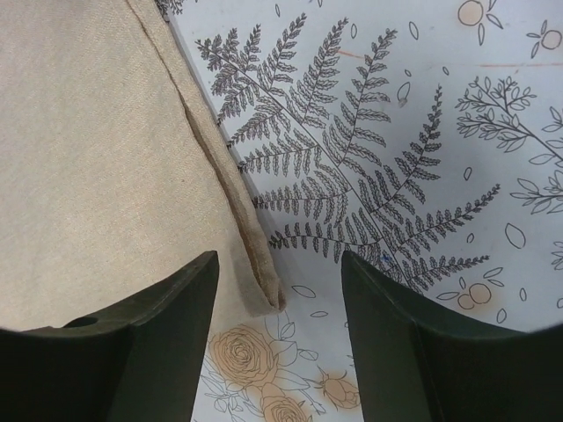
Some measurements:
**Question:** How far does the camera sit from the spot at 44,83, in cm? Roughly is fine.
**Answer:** 21 cm

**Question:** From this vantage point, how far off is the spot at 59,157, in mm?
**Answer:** 212 mm

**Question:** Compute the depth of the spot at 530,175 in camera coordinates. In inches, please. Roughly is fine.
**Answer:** 5 in

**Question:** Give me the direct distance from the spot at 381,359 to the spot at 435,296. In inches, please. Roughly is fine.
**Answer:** 3 in

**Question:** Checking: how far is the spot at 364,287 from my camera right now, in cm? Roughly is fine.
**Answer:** 11 cm

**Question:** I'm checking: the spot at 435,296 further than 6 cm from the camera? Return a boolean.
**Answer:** True

